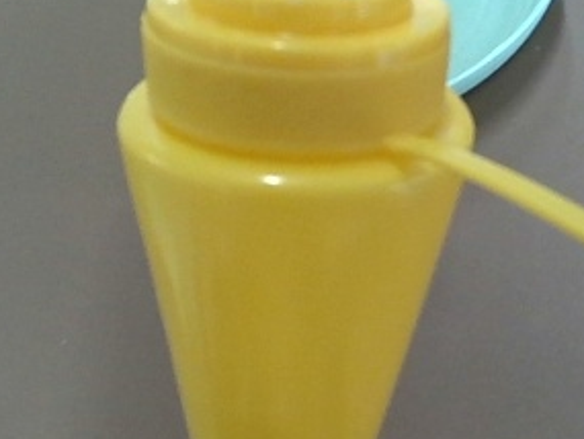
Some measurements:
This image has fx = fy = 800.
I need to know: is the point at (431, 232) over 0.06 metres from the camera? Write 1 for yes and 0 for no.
1
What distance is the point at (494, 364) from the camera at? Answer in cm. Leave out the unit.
28.1
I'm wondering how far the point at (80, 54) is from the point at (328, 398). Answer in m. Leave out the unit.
0.423
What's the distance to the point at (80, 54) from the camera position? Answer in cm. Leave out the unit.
48.9
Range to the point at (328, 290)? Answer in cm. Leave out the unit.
9.8
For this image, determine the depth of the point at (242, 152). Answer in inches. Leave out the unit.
3.7
